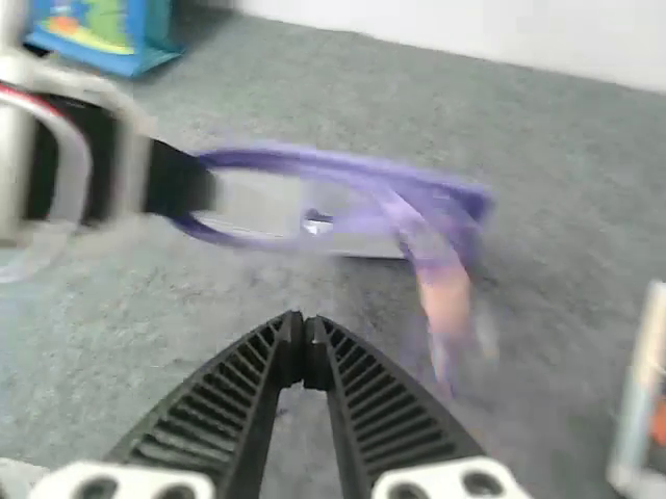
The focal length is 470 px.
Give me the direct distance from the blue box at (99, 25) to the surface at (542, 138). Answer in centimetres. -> It comes to 50.0 centimetres.
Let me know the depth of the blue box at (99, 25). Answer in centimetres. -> That's 54.0 centimetres.
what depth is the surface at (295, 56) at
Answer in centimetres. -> Looks like 55.9 centimetres.
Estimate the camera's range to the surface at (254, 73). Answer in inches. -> I'd estimate 21.7 inches.
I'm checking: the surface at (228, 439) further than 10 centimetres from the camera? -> no
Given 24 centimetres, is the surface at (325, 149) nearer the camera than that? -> no
